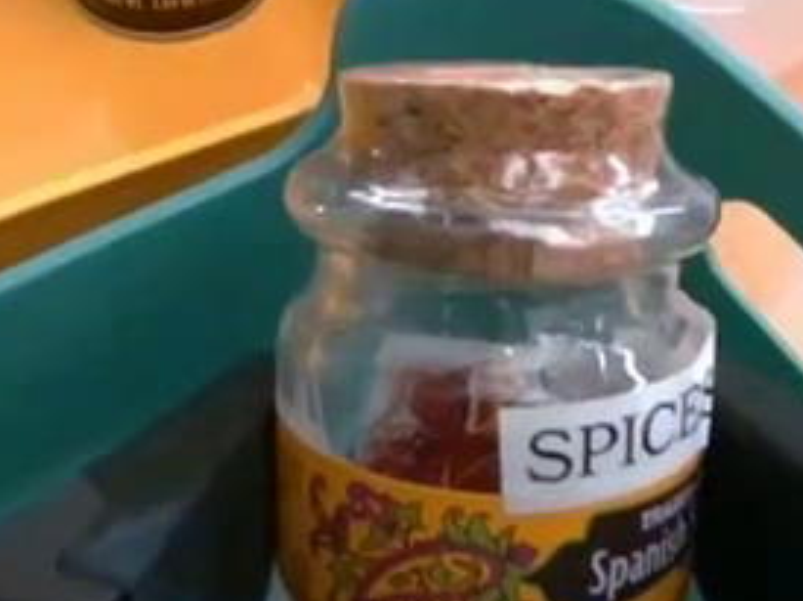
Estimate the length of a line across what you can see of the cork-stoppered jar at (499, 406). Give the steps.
True size ≈ 4.1 cm
Endpoints: (281, 401), (709, 412)
Apparent size = sqrt((709 - 281)^2 + (412 - 401)^2) = 428 px
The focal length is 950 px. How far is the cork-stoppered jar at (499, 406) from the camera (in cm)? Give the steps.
Distance from the camera = focal length * true size / apparent size = 950 * 4.1 / 428 = 9.1 cm
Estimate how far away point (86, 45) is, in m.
0.23
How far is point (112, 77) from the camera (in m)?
0.22
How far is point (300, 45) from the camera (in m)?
0.22
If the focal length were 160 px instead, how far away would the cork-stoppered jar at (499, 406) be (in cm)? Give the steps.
Distance from the camera = focal length * true size / apparent size = 160 * 4.1 / 428 = 1.5 cm
